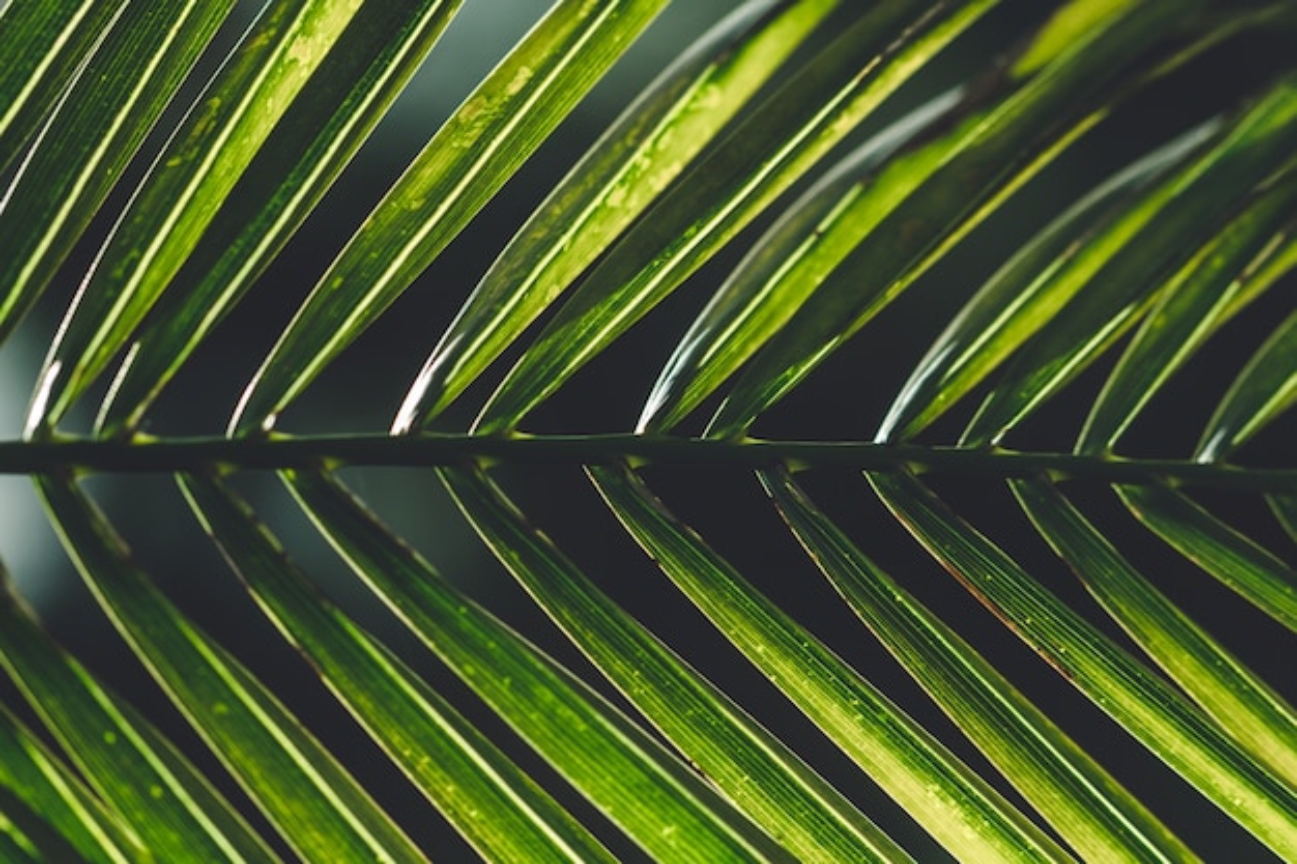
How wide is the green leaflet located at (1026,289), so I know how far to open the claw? 19 mm
